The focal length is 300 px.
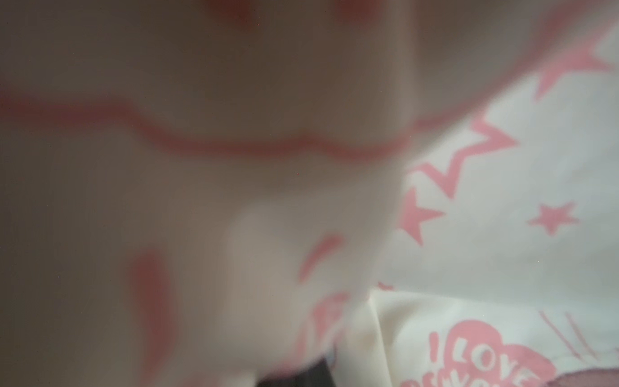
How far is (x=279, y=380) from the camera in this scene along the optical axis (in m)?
0.077

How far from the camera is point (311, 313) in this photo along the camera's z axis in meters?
0.126

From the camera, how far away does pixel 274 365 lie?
83 millimetres

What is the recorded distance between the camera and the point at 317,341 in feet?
0.373
